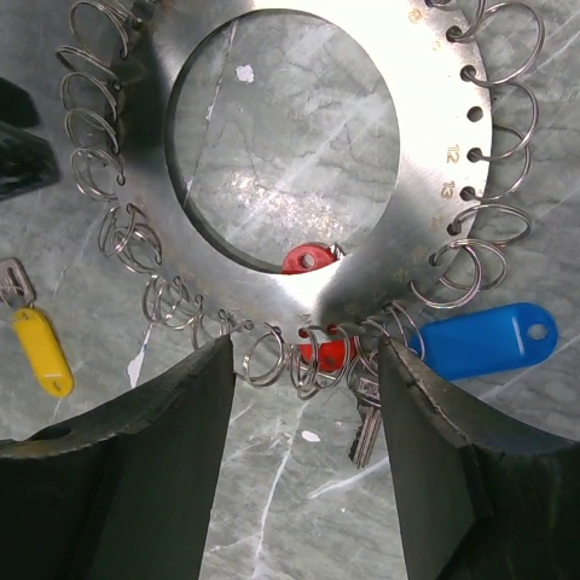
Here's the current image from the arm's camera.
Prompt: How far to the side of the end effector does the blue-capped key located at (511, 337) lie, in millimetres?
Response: 68 to the right

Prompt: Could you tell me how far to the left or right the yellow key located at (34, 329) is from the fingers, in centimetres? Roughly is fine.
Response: 13 to the left

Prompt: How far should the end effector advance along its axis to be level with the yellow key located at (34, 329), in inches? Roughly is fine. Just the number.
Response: 2

